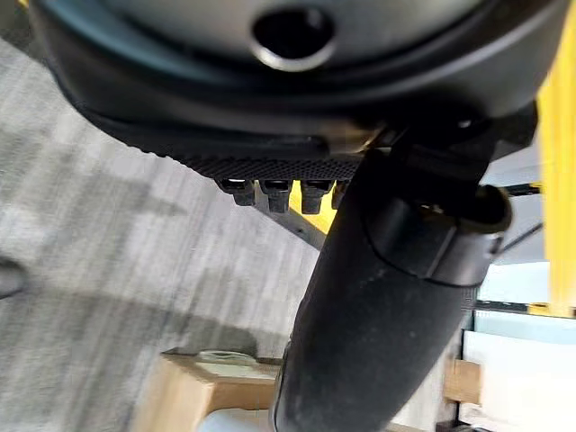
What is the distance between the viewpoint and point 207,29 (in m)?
0.040

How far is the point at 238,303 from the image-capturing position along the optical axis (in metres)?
0.630

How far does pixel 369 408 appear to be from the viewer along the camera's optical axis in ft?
0.235

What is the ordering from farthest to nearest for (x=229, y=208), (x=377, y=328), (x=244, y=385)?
(x=229, y=208), (x=244, y=385), (x=377, y=328)

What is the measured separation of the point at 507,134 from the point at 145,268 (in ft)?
1.832

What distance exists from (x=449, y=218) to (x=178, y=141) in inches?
2.27

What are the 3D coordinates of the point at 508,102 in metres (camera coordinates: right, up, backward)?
(0.037, 0.022, -0.048)

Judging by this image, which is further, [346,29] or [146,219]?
[146,219]

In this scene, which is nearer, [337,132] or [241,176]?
[337,132]

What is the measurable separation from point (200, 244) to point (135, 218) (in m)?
0.129

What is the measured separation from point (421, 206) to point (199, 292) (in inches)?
23.00

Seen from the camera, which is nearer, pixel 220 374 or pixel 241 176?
pixel 241 176

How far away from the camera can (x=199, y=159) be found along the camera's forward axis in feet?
0.259

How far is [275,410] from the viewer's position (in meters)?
0.089

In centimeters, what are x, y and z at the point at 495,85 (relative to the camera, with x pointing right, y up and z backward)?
(3.3, 2.3, -4.5)

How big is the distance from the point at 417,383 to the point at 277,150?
0.223 feet

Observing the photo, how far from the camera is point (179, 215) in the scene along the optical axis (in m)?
0.542

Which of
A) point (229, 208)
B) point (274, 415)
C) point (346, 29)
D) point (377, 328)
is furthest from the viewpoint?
point (229, 208)

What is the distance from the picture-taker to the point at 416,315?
59 mm

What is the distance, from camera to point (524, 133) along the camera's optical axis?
0.052 meters

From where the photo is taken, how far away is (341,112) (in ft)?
0.165

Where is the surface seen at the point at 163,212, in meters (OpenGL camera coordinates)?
(-0.261, 0.025, -0.521)

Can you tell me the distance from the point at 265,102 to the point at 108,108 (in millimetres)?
31
